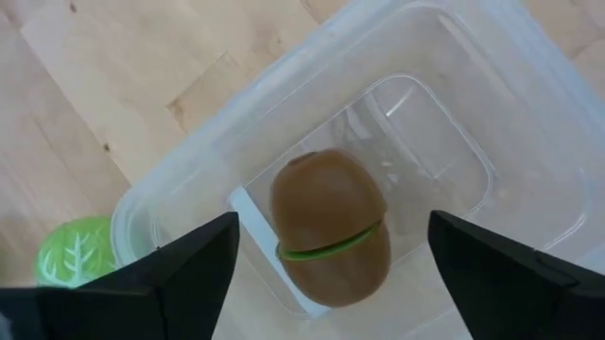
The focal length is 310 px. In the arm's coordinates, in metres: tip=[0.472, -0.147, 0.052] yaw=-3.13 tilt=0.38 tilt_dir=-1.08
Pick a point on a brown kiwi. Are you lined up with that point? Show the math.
Brown kiwi: at (330, 227)
Going straight down, the gripper lands at: (334, 222)
Offset right in the picture ≈ -0.001 m
Offset up in the picture ≈ -0.001 m
Picture right, in the arm's axes = (cos(yaw), sin(yaw)) = (cos(-3.13), sin(-3.13)) = (-1.000, -0.012)
Picture up, in the arm's axes = (-sin(yaw), cos(yaw)) = (0.012, -1.000)
Move = offset right × picture right + offset up × picture up = -0.001 × (-1.000, -0.012) + (-0.001) × (0.012, -1.000) = (0.001, 0.001) m
New position = tip + move = (0.472, -0.147) + (0.001, 0.001) = (0.473, -0.146) m
Distance to move = √(0.001² + 0.001²) = 0.001 m
Lined up (within 0.02 m)? 0.001 < 0.02, so yes
